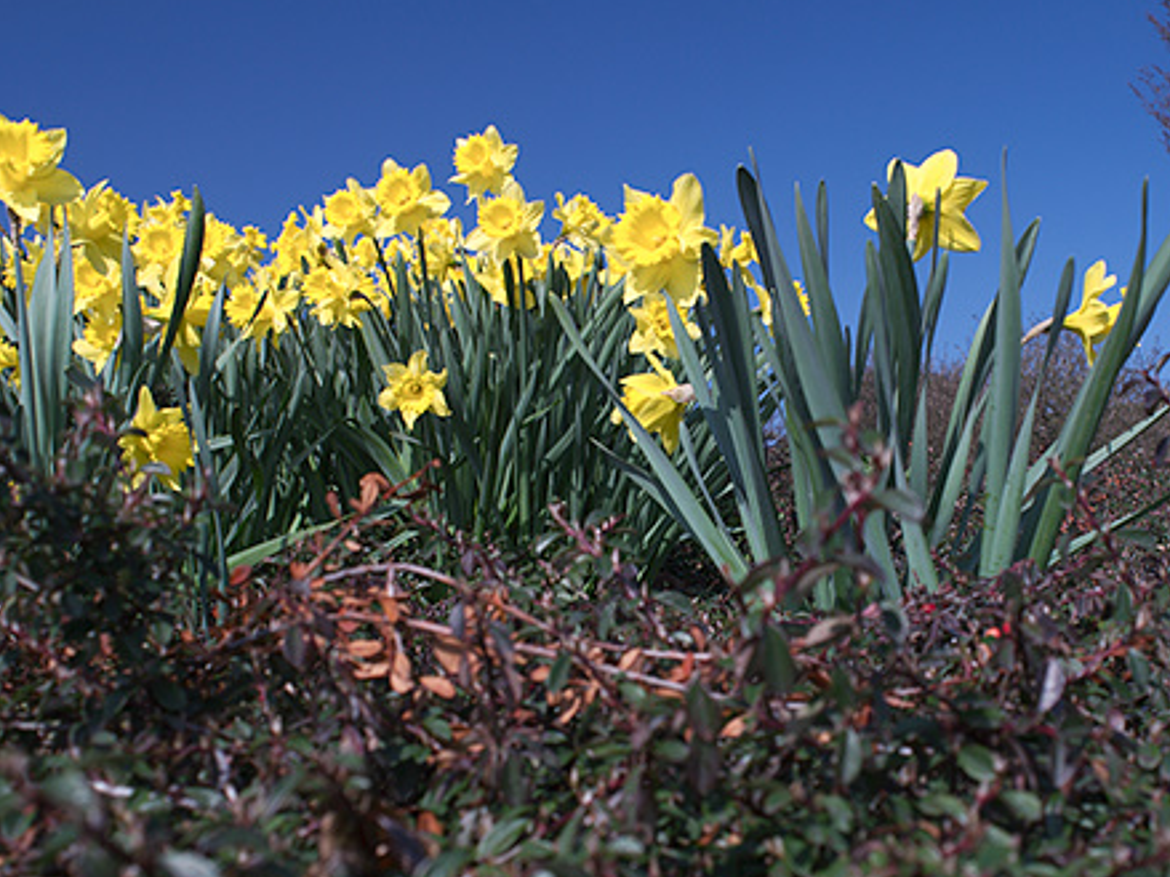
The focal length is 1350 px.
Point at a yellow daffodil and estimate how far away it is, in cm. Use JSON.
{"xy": [662, 241], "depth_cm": 91.3}
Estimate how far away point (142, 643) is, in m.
0.693
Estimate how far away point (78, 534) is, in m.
0.677
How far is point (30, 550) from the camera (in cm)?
69.1
